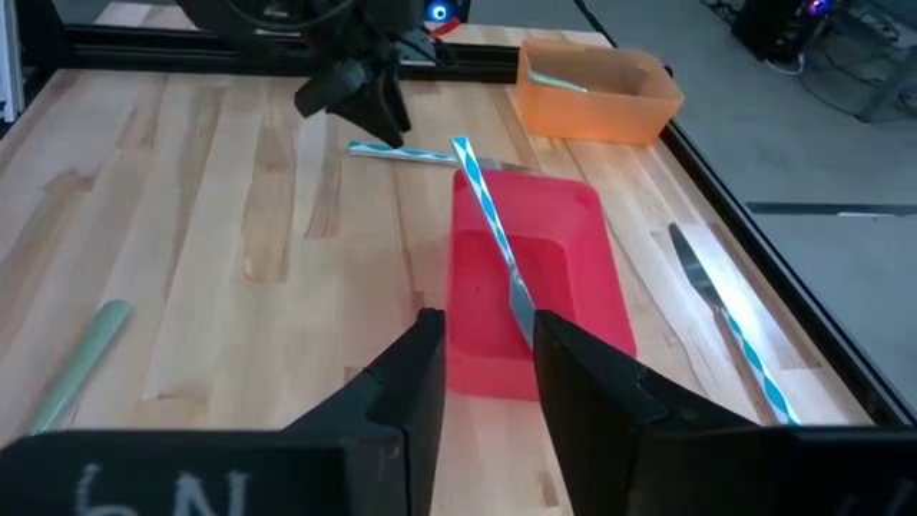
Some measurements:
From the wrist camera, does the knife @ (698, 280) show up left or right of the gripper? right
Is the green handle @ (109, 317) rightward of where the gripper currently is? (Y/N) N
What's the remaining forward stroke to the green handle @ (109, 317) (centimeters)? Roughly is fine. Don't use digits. twenty centimetres
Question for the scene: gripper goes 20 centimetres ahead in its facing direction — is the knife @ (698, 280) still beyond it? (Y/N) Y
